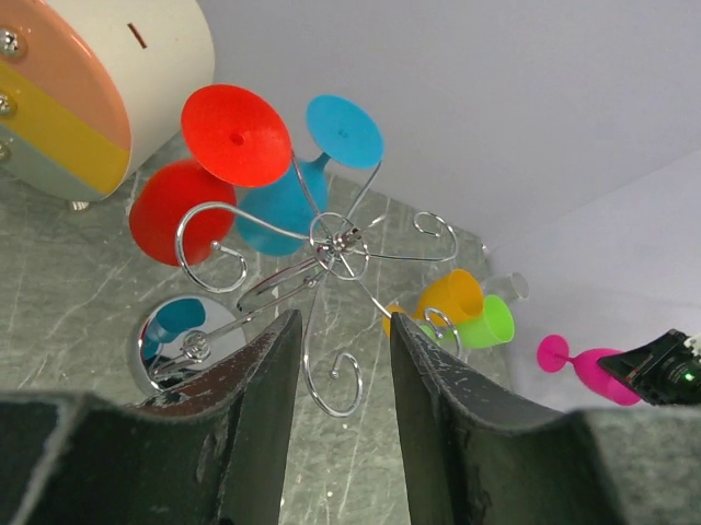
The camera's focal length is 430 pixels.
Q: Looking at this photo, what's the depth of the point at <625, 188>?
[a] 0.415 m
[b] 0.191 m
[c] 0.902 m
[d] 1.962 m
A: c
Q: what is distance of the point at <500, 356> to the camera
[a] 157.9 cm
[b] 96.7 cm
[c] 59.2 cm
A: b
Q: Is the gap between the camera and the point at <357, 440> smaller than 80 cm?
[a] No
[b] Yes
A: b
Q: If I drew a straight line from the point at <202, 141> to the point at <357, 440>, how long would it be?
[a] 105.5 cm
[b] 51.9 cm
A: b
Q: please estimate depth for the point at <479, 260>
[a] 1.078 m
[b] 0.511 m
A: a
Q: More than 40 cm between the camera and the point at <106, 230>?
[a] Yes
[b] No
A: a
